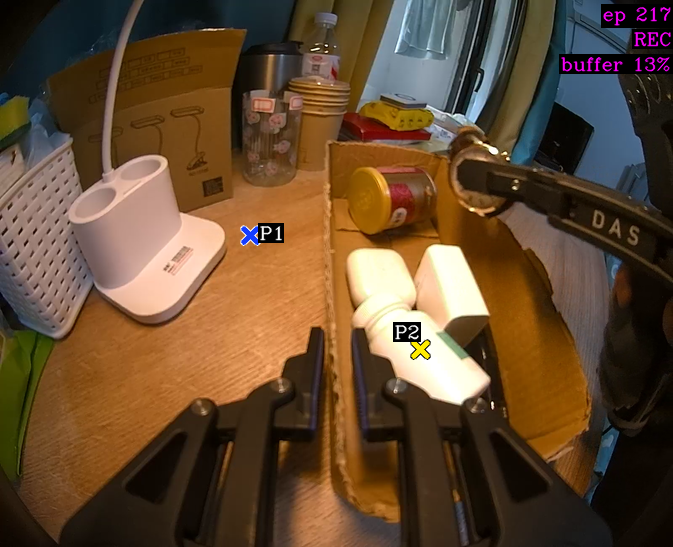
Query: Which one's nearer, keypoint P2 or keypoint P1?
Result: keypoint P2
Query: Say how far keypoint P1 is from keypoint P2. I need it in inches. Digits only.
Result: 6.6
